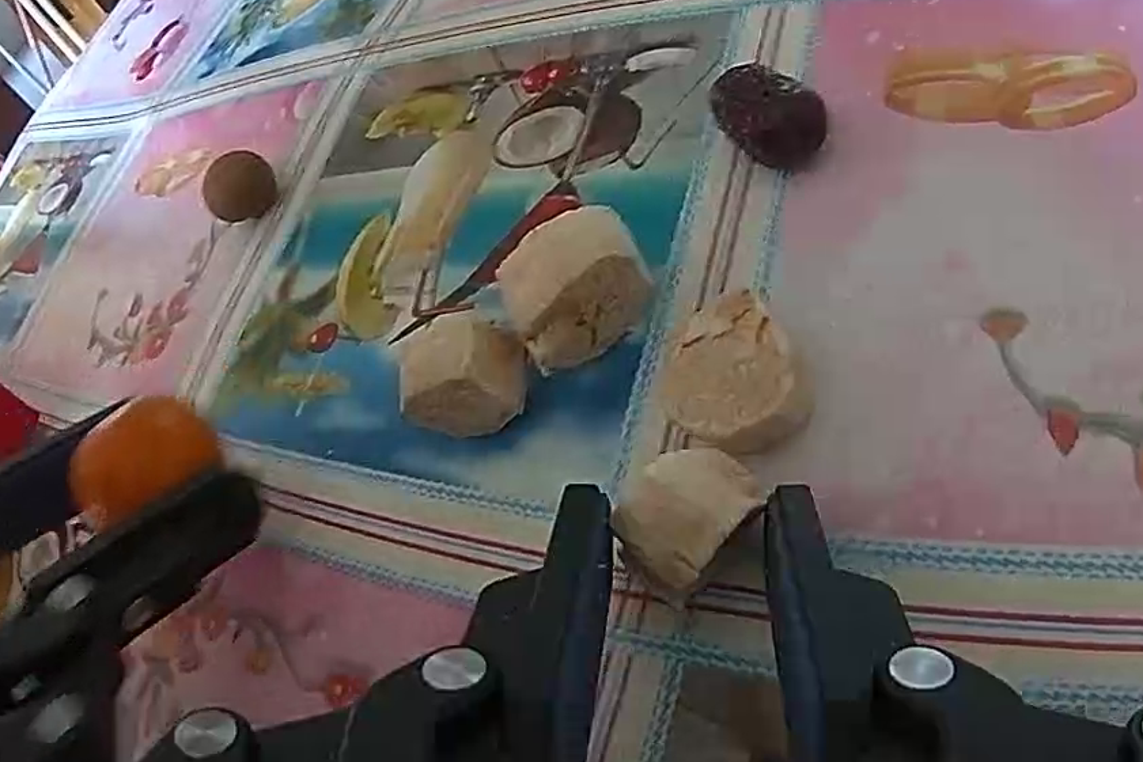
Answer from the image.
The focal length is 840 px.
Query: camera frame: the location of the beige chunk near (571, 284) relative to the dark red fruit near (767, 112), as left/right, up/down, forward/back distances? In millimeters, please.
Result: 35 millimetres left; 33 millimetres down; 14 millimetres back
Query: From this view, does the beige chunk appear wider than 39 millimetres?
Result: no
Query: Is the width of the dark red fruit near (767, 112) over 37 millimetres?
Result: no
